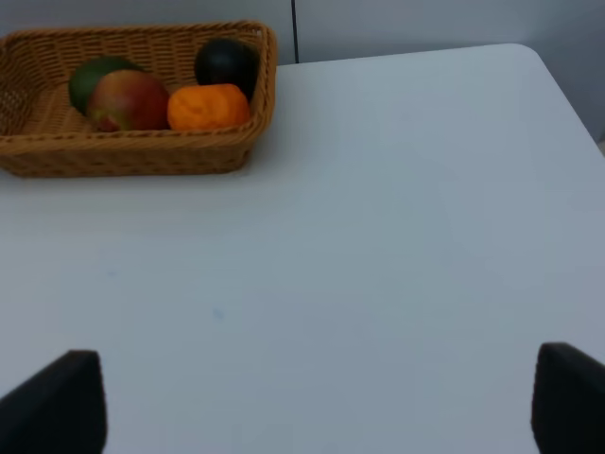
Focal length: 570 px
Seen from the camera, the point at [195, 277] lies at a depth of 46.8 centimeters.
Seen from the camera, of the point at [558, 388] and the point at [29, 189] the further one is the point at [29, 189].
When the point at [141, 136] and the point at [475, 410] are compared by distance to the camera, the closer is the point at [475, 410].
